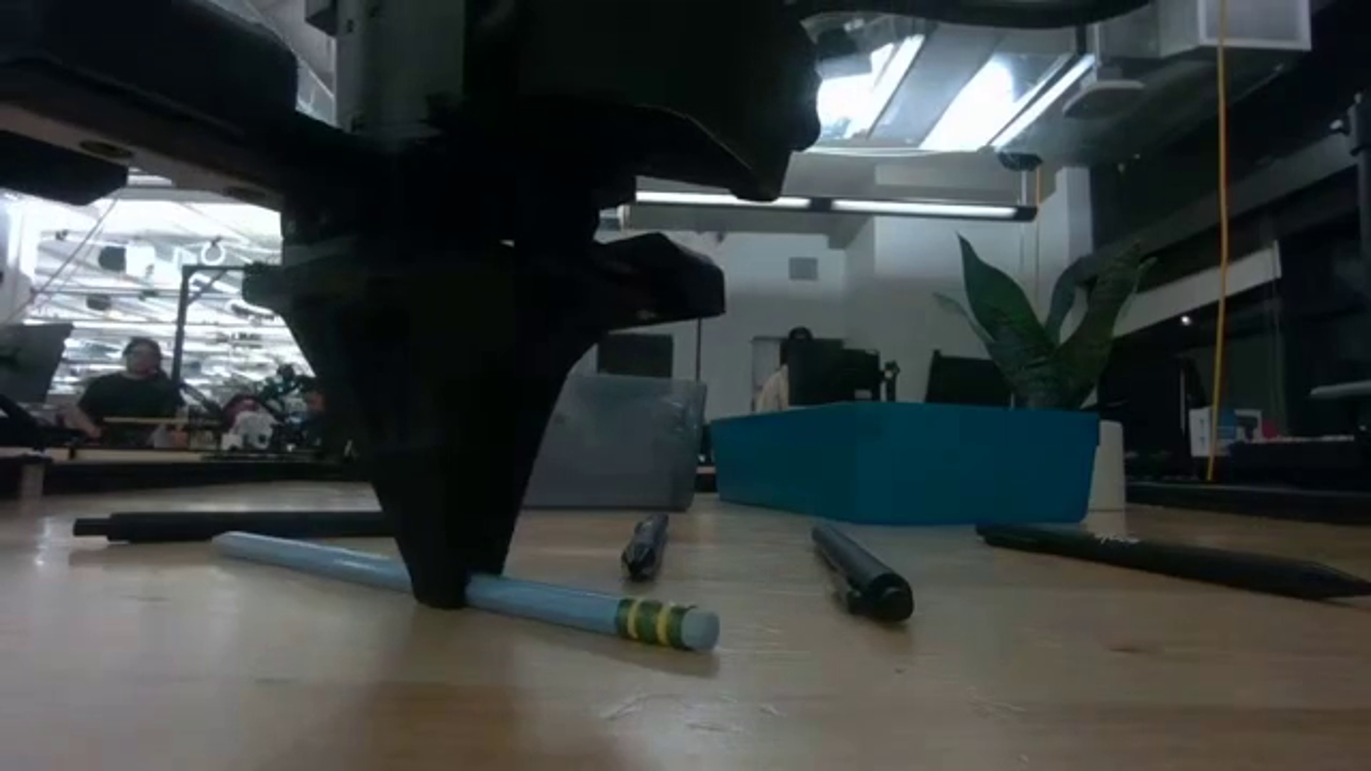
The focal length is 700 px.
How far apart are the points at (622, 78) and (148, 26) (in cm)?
6.6
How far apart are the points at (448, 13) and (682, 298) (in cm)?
9.8
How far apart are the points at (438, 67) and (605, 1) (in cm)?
3.6
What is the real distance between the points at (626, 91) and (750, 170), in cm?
3.4
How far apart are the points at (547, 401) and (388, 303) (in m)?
0.042
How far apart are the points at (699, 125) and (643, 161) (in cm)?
4.6
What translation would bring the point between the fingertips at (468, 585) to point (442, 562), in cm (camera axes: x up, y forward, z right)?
0.7, -0.6, -0.4
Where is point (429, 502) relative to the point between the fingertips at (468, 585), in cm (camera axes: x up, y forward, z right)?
2.1, -0.8, -0.6
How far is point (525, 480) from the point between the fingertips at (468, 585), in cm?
2.7
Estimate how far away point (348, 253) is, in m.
0.130
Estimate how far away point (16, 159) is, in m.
0.114
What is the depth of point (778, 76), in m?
0.134
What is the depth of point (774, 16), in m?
0.126
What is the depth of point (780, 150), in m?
0.144
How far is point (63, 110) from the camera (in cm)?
9.7
